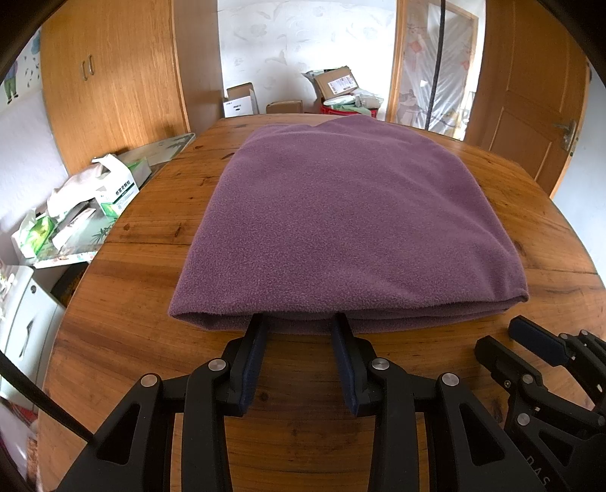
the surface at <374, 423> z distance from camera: 0.092 meters
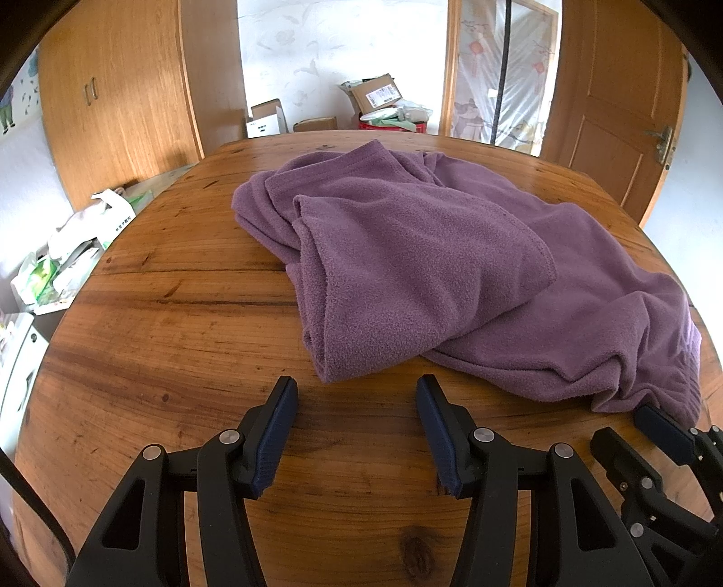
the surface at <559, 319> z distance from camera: 0.139 meters
